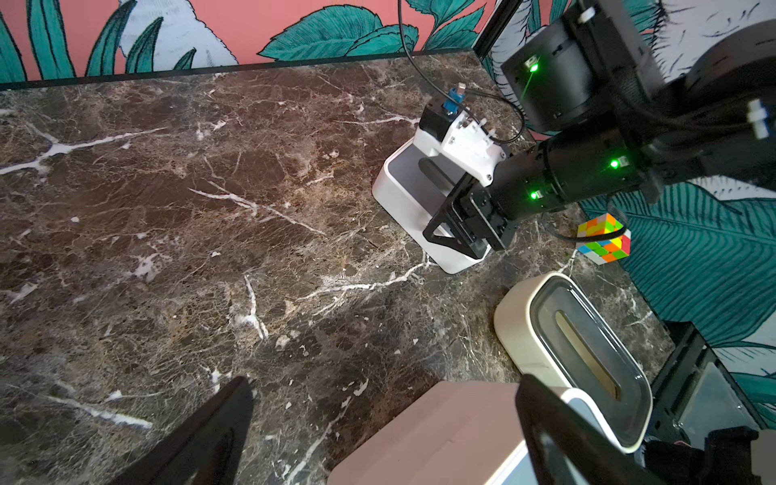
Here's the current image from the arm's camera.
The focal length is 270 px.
Quick one: lateral offset from the jaws to the grey-lidded box at (403, 188)? -> right by 2.9 centimetres
Going 60 centimetres along the direction the fingers point: short of the grey-lidded box at (403, 188) still? -> no
